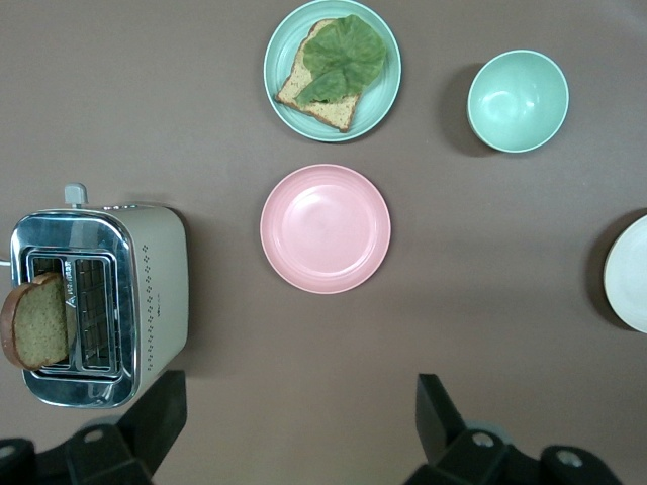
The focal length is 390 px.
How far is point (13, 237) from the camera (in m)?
0.460
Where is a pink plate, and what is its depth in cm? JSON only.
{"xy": [326, 229], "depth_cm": 61.9}
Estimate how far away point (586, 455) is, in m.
0.096
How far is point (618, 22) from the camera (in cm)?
55.8
